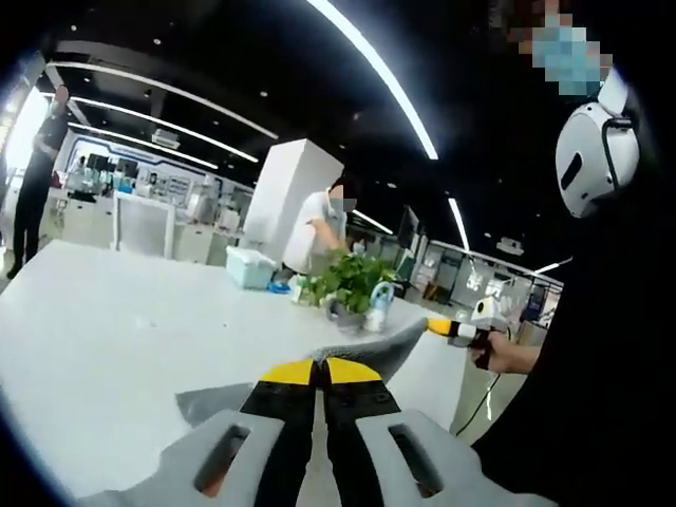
Quick one: depth of the spot at pixel (224, 282)? -> 2.9 feet
What is the range offset of the spot at pixel (388, 109) behind the spot at pixel (468, 406)? -> 2.1 feet
How far is the spot at pixel (393, 123) from where the picture was taken? -> 7.9 feet
